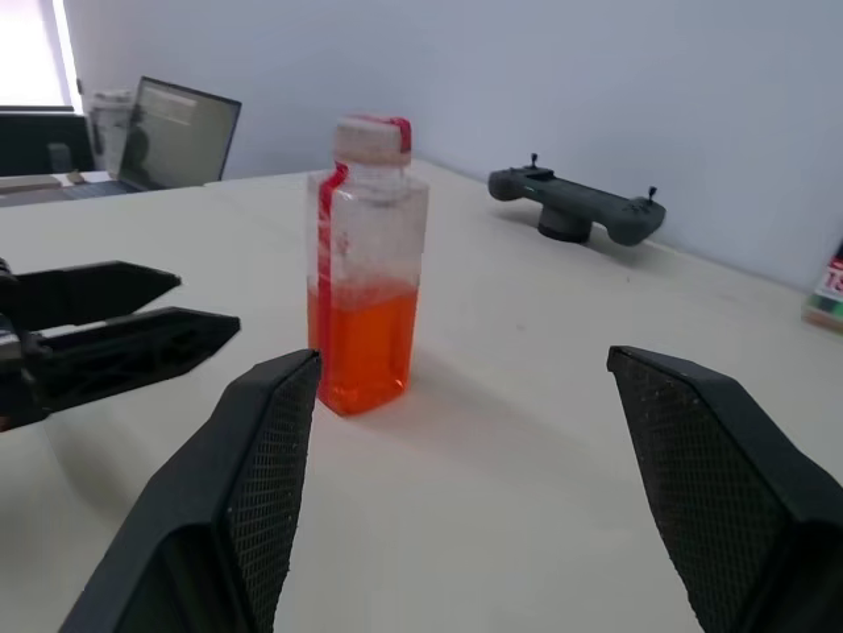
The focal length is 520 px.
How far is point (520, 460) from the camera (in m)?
0.286
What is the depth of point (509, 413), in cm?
32.2
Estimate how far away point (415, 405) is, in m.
0.319
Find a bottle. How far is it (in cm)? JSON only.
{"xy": [366, 218], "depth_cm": 26.3}
